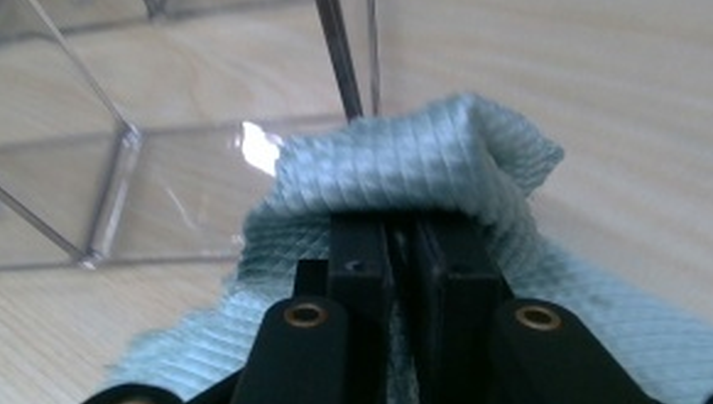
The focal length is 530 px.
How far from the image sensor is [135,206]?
0.156 metres

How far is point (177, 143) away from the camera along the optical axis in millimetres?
166

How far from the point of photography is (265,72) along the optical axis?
6.97 inches

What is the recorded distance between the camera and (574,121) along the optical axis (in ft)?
0.490

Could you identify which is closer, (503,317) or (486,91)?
(503,317)

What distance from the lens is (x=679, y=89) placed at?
0.150 metres

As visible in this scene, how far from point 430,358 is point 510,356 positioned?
0.015 metres

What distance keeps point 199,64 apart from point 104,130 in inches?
1.55

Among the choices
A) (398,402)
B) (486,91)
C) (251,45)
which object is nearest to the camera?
(398,402)

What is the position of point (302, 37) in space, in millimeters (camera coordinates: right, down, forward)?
(-19, -57, 183)

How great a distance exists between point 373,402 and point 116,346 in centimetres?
8.5

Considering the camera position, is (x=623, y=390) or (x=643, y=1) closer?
(x=623, y=390)

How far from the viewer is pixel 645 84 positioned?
152 millimetres

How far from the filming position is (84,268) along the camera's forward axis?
0.484 feet

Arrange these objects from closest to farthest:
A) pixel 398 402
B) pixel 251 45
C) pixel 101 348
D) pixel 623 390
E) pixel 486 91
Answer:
pixel 623 390 < pixel 398 402 < pixel 101 348 < pixel 486 91 < pixel 251 45

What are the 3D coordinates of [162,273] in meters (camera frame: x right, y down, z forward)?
(-0.053, 0.019, 0.143)

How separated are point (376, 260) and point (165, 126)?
11.7 centimetres

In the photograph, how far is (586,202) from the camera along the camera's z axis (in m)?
0.136

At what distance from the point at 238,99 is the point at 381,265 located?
0.112 meters

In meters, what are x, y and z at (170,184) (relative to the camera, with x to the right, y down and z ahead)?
(-0.056, -0.005, 0.158)

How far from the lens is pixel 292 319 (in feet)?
0.234

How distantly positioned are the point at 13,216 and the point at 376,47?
0.127 metres
